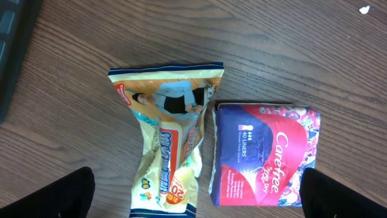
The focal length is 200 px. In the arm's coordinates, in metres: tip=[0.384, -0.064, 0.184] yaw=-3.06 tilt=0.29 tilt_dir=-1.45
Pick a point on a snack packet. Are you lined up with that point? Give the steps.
Snack packet: pixel (166, 145)
Where the gripper would land: (194, 122)
Gap right in the picture: about -0.030 m
Gap up in the picture: about -0.026 m
Picture right, in the arm's axes = (cos(yaw), sin(yaw)) = (cos(-3.06), sin(-3.06)) = (-0.997, -0.082)
Picture up, in the arm's axes = (-sin(yaw), cos(yaw)) = (0.082, -0.997)
Move = gap right * picture right + gap up * picture up = -0.030 * (-0.997, -0.082) + (-0.026) * (0.082, -0.997) = (0.028, 0.028) m
Goal = tip + move = (0.384, -0.064) + (0.028, 0.028) = (0.412, -0.036) m
Distance to move = sqrt(0.028^2 + 0.028^2) = 0.040 m
Lined up (within 0.02 m)? 0.040 >= 0.02, so no
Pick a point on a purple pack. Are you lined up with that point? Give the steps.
Purple pack: pixel (265, 154)
Where the gripper would land: (194, 122)
Gap right in the picture: about 0.085 m
Gap up in the picture: about -0.040 m
Picture right, in the arm's axes = (cos(yaw), sin(yaw)) = (cos(-3.06), sin(-3.06)) = (-0.997, -0.082)
Picture up, in the arm's axes = (-sin(yaw), cos(yaw)) = (0.082, -0.997)
Move = gap right * picture right + gap up * picture up = 0.085 * (-0.997, -0.082) + (-0.040) * (0.082, -0.997) = (-0.088, 0.033) m
Goal = tip + move = (0.384, -0.064) + (-0.088, 0.033) = (0.296, -0.031) m
Distance to move = sqrt((-0.088)^2 + 0.033^2) = 0.094 m
Lined up (within 0.02 m)? 0.094 >= 0.02, so no
